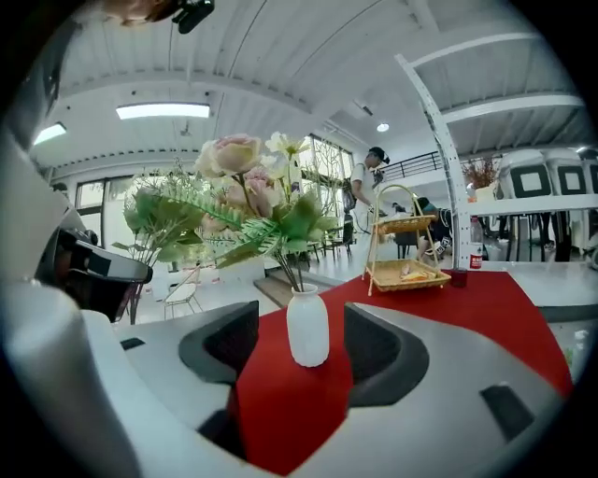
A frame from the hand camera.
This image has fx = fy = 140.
quick check: the point at (377,305) or the point at (260,334) closer to cam?
=> point at (260,334)
Give an estimate of the distance between the small white vase at (307,328) and the point at (256,361). (Unit: m) Leave out the unit.
=> 0.118
Along the viewing direction, how far away is the small white vase at (307,328) (m)? Leave out the unit.
=> 0.166
